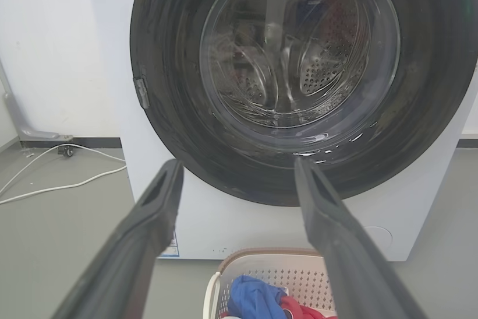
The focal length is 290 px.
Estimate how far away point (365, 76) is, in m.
0.49
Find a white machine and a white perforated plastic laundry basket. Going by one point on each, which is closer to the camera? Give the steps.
White machine: at (288, 53), depth ≈ 48.0 cm
White perforated plastic laundry basket: at (290, 269), depth ≈ 56.4 cm
Depths: 48.0 < 56.4
Closer: white machine
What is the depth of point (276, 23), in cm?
44.9
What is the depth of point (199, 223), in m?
0.61
